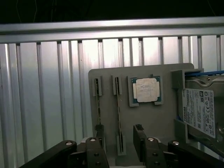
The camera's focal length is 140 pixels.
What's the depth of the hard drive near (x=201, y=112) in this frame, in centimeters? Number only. 19.5
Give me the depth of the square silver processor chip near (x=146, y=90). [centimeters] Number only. 25.2
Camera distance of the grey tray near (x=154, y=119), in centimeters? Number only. 26.6
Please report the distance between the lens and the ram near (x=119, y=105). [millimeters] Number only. 263
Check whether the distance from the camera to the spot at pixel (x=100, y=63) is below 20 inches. yes
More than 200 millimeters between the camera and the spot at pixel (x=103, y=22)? yes
